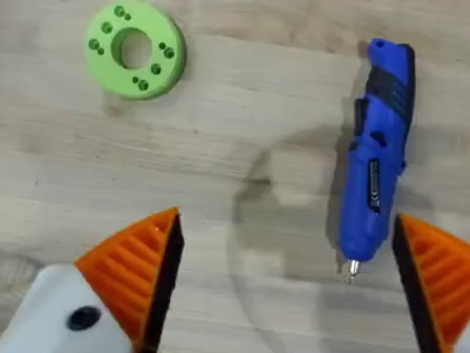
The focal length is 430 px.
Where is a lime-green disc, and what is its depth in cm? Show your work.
Location: (167, 42)
Edge pixels: (88, 27), (181, 73)
Span in the image = √((181 − 88)² + (73 − 27)²) = 104 px
Real span ≈ 9.2 cm
Depth = focal length × real span ÷ span in the image = 430 × 9.2 ÷ 104 = 38.0 cm
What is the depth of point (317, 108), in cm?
41.9
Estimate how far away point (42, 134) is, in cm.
41.9
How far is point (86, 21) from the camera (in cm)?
41.0
